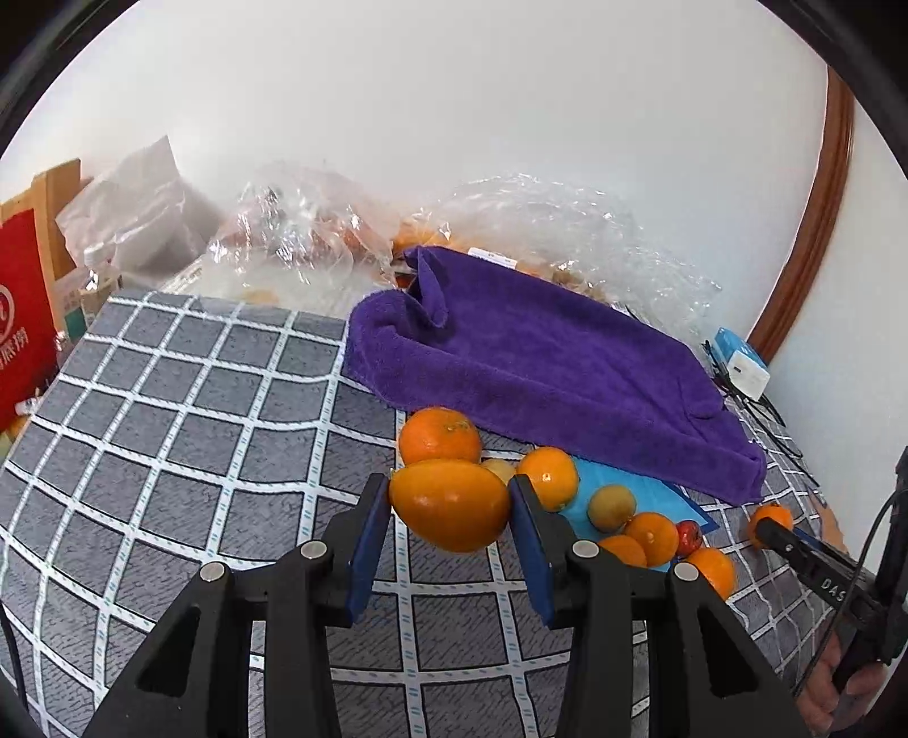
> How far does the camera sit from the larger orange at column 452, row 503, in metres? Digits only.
0.099
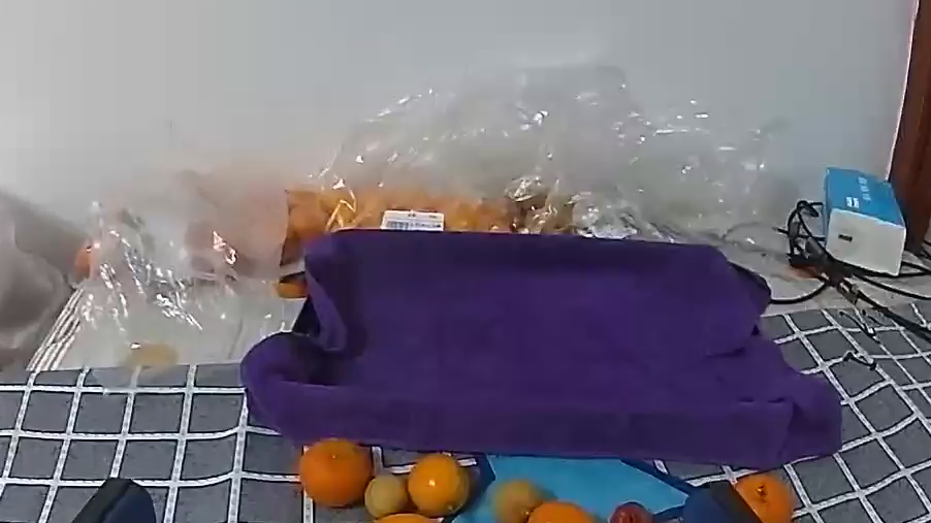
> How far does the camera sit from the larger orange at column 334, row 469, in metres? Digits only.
0.335
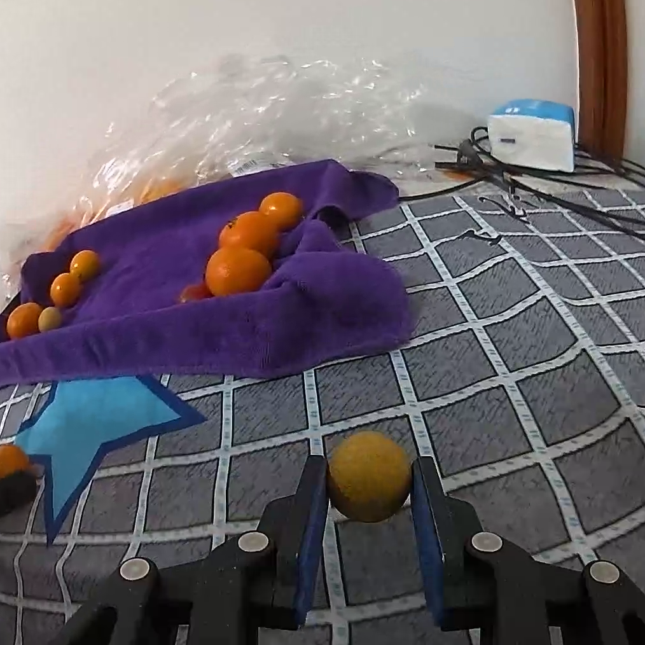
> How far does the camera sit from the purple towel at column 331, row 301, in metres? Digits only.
0.182
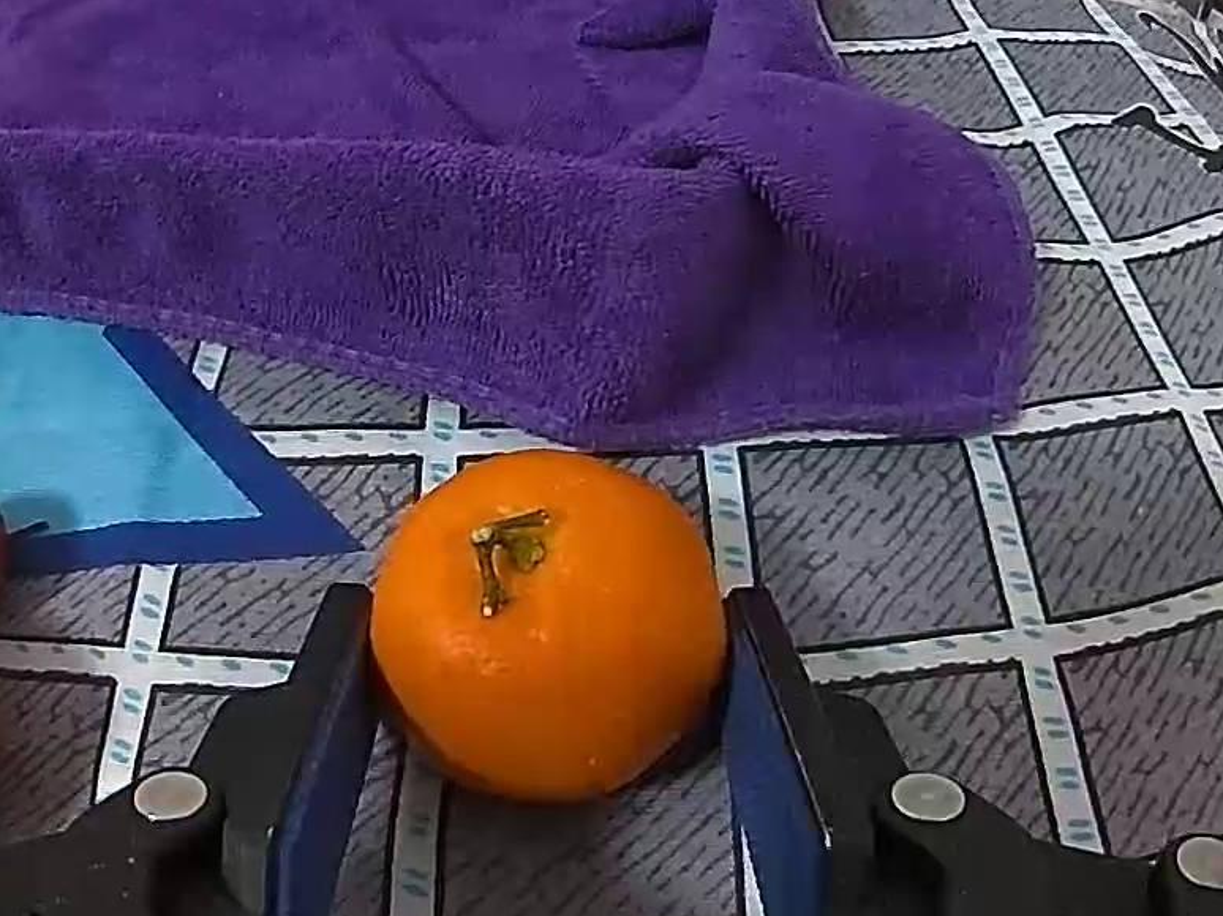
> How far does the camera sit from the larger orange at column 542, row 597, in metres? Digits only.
0.095
